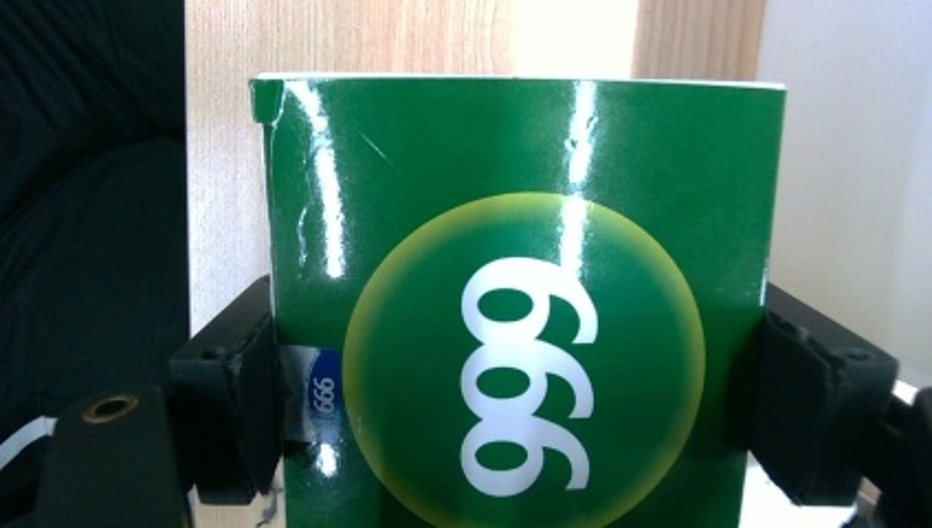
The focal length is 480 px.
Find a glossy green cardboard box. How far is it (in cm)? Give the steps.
Location: (519, 218)
Endpoints: (274, 300), (760, 302)
Size in pixels = √((760 − 274)² + (302 − 300)²) = 486 px
Real size ≈ 7.7 cm
Distance = focal length × real size ÷ size in pixels = 480 × 7.7 ÷ 486 = 7.6 cm
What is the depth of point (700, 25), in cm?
18.7
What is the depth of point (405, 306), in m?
0.074
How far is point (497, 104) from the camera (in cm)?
6.8
